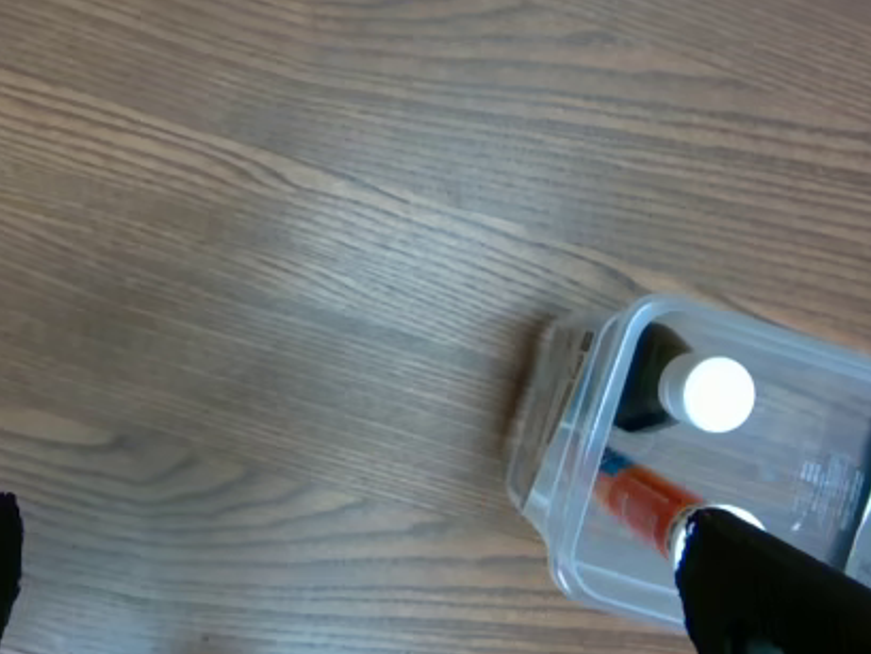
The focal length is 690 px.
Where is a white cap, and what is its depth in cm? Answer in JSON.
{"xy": [708, 390], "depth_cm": 26.7}
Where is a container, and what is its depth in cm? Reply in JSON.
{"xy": [786, 467], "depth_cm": 39.4}
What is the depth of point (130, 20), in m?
0.353
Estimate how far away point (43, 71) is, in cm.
34.8
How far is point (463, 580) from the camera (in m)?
0.374
